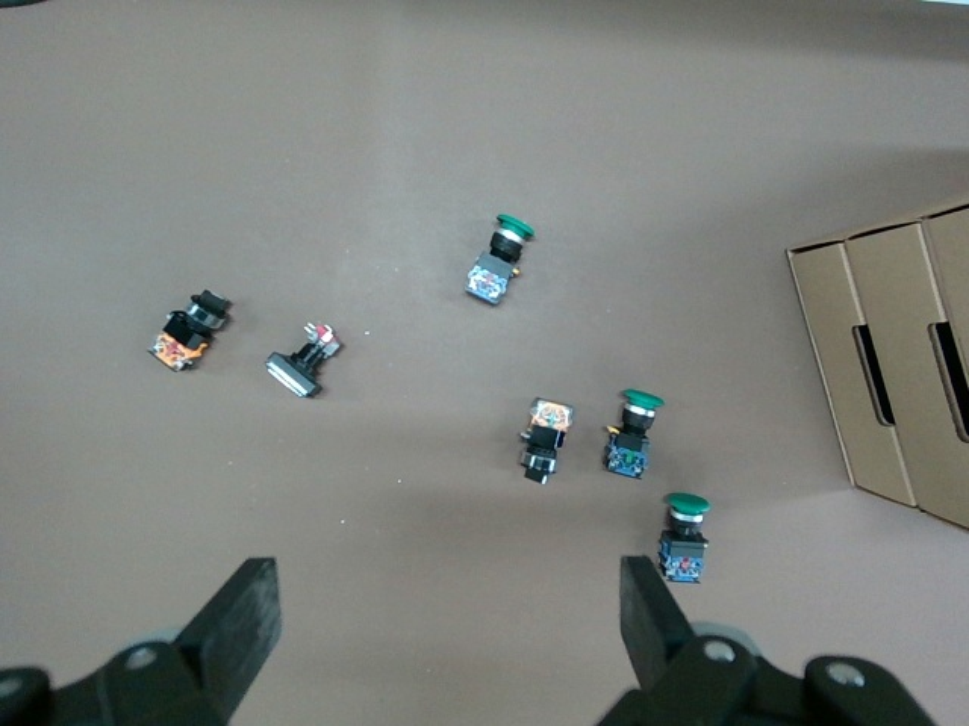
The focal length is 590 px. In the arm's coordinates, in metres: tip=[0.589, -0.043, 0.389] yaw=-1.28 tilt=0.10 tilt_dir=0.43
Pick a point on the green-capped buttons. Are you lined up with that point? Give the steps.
Green-capped buttons: at (683, 539)
Going straight down, the gripper lands at: (479, 419)
Offset right in the picture: about 0.190 m
Offset up in the picture: about -0.112 m
Picture right, in the arm's axes = (cos(yaw), sin(yaw)) = (cos(-1.28), sin(-1.28)) = (0.287, -0.958)
Picture up, in the arm's axes = (-sin(yaw), cos(yaw)) = (0.958, 0.287)
Move = offset right * picture right + offset up * picture up = 0.190 * (0.287, -0.958) + (-0.112) * (0.958, 0.287) = (-0.053, -0.214) m
Goal = tip + move = (0.589, -0.043) + (-0.053, -0.214) = (0.536, -0.257) m
Length of the move = sqrt((-0.053)^2 + (-0.214)^2) = 0.220 m
Lined up (within 0.02 m)? 0.220 >= 0.02, so no
